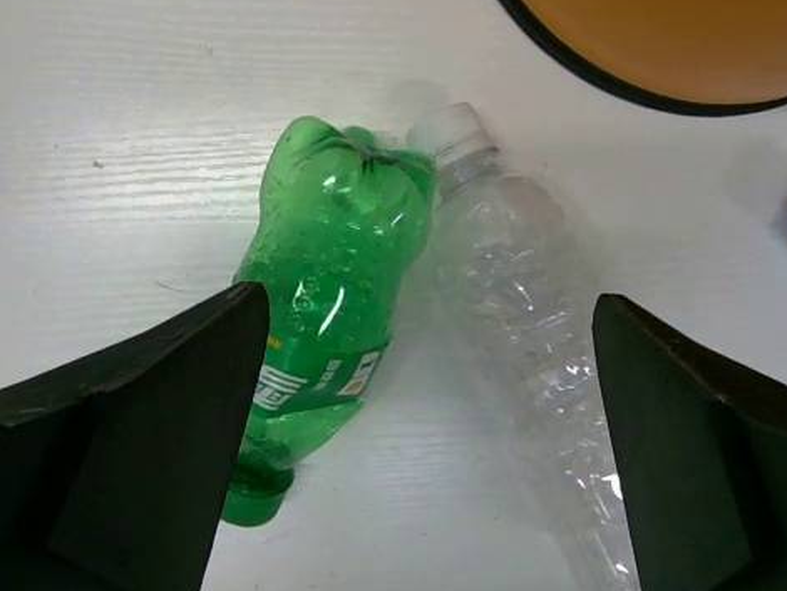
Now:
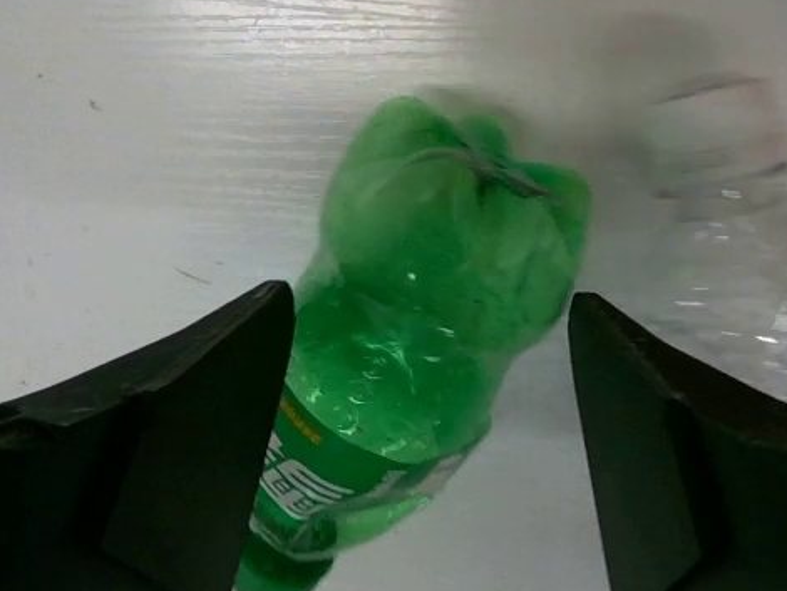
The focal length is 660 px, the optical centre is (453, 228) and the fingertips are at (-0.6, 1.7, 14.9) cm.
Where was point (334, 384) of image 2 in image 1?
[289, 301]
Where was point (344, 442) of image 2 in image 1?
[297, 342]
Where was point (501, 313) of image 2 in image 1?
[389, 240]
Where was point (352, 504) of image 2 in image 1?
[307, 398]
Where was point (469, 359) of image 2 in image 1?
[374, 275]
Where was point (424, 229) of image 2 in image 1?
[336, 195]
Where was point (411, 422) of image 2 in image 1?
[341, 322]
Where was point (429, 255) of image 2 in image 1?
[340, 210]
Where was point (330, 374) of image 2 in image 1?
[286, 295]
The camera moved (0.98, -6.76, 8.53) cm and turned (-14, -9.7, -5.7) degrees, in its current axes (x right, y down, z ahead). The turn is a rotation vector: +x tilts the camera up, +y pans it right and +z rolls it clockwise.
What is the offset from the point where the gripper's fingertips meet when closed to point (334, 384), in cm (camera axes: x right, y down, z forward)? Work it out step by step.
In image 1: (289, 301)
Lens distortion: small
With the camera's turn undone = (289, 301) rotated by (14, 9.7, 5.7) degrees = (405, 128)
Parallax in y = 128 - 384 = -256 px
Pixels from centre = 128 - 228 = -100 px
Depth = (focal length * move down - pixels from centre * move ahead) / parallax = (660 * (-6.76) - (-100) * 8.53) / (-256) = (-4461.6 - (-853)) / (-256) = -3608.6 / (-256) = 14.1 cm
Right of the camera = (x - centre x) * depth / focal length = (334 - 453) * 14.1 / 660 = -2.5 cm
Down from the camera = (y - centre y) * depth / focal length = (384 - 228) * 14.1 / 660 = 3.3 cm
Offset = (right, down, depth) - fingertips = (-2.5, 3.3, 14.1) - (-0.6, 1.7, 14.9) = (-1.9, 1.6, -0.8) cm
Would the fingertips close on that exact spot? yes
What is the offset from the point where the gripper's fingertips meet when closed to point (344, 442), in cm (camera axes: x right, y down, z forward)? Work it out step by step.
In image 1: (297, 342)
Lens distortion: small
With the camera's turn undone = (297, 342) rotated by (14, 9.7, 5.7) degrees = (411, 169)
Parallax in y = 169 - 442 = -273 px
Pixels from centre = 169 - 228 = -59 px
Depth = (focal length * move down - pixels from centre * move ahead) / parallax = (660 * (-6.76) - (-59) * 8.53) / (-273) = (-4461.6 - (-503.27)) / (-273) = -3958.33 / (-273) = 14.5 cm
Right of the camera = (x - centre x) * depth / focal length = (344 - 453) * 14.5 / 660 = -2.4 cm
Down from the camera = (y - centre y) * depth / focal length = (442 - 228) * 14.5 / 660 = 4.7 cm
Offset = (right, down, depth) - fingertips = (-2.4, 4.7, 14.5) - (-0.6, 1.7, 14.9) = (-1.8, 3.0, -0.4) cm
Would the fingertips close on that exact spot? maybe
